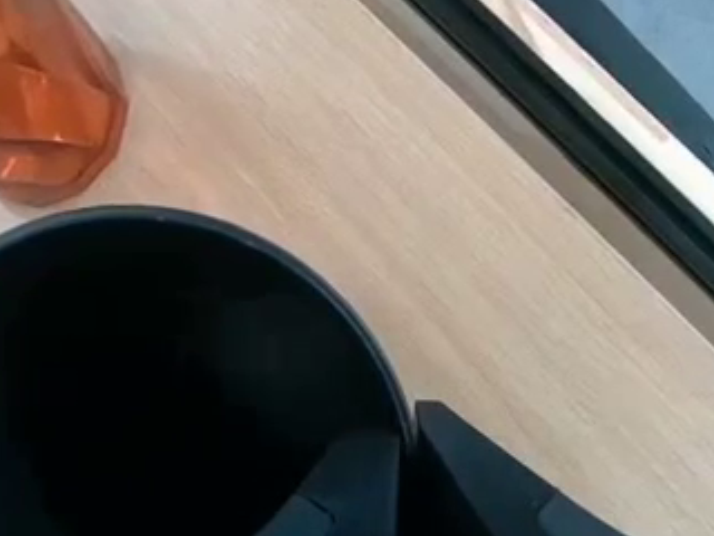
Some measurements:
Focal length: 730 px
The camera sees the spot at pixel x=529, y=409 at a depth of 8.5 in.
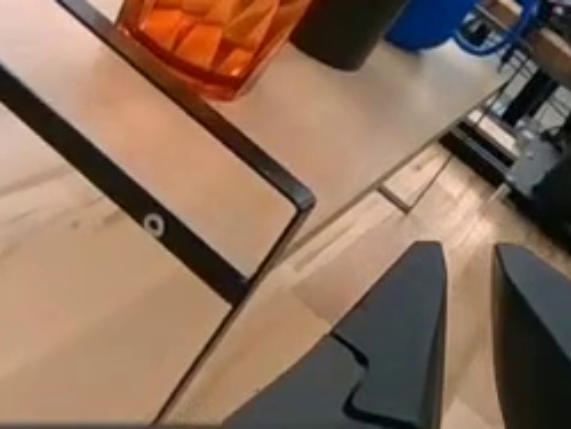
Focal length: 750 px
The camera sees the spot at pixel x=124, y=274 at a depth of 17.4 in.
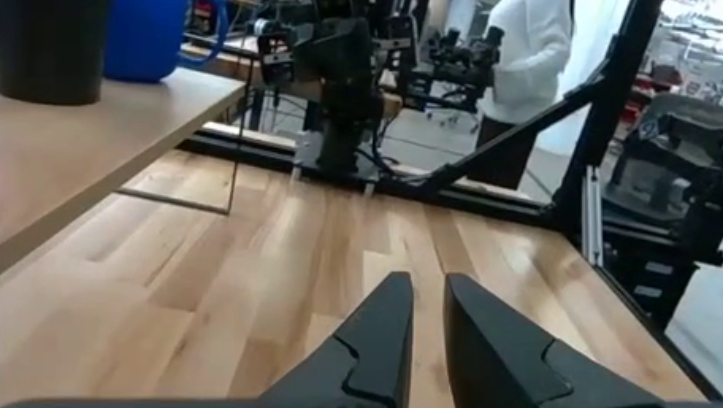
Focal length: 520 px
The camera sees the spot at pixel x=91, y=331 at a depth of 14.5 in.
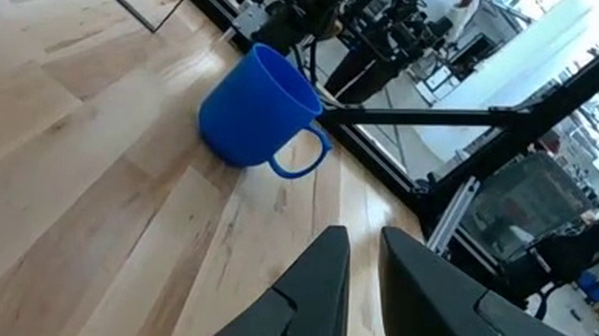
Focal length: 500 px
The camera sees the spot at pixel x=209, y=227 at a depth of 15.4 in.
